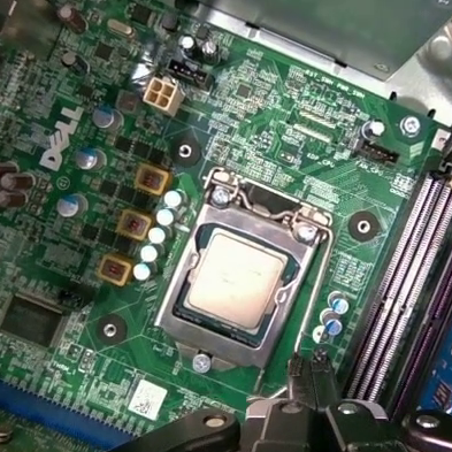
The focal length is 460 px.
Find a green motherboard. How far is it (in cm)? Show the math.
Location: (41, 307)
Edges: (75, 411), (233, 35)
Apparent size = sqrt((233 - 75)**2 + (411 - 35)**2) = 408 px
Real size ~ 15.9 cm
Distance = focal length * real size / apparent size = 460 * 15.9 / 408 = 17.9 cm
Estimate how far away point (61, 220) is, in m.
0.176
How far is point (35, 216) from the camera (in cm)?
17.6
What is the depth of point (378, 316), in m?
0.174
